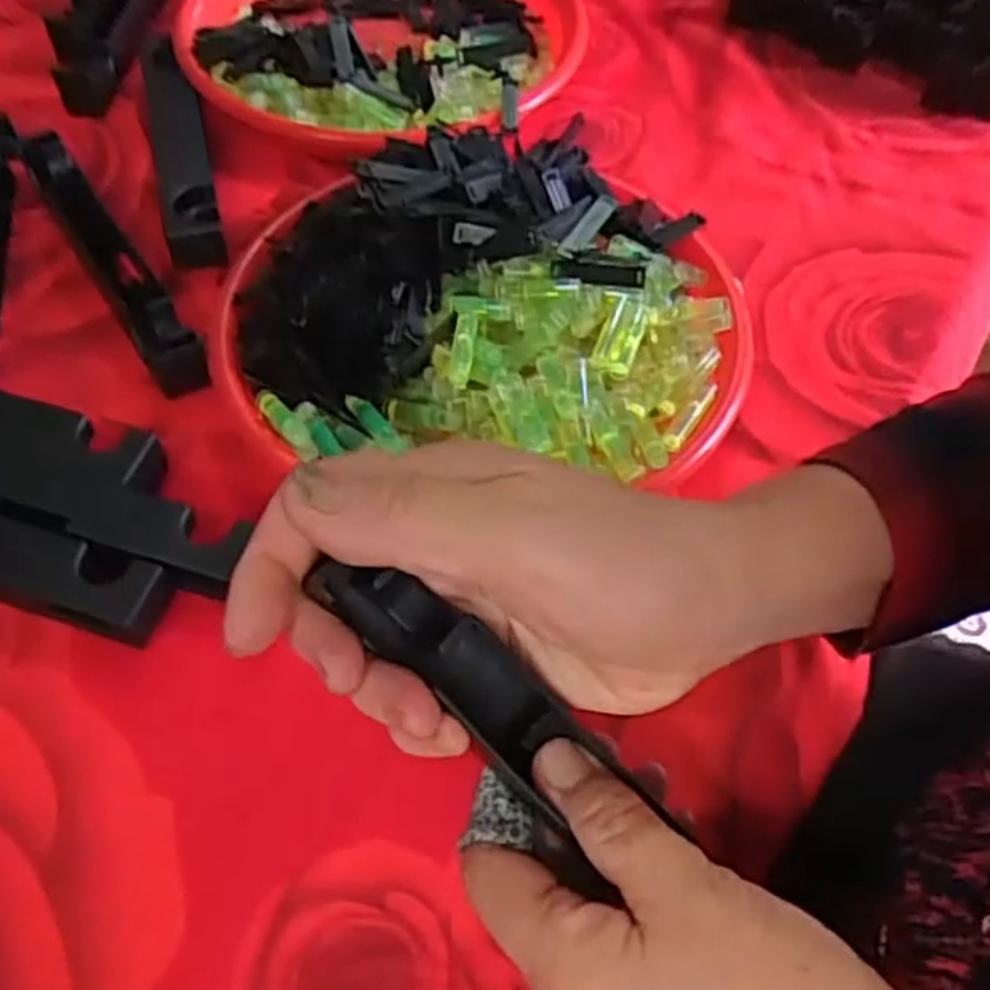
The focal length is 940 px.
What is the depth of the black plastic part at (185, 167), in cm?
54.3
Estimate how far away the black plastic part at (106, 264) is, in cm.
49.2
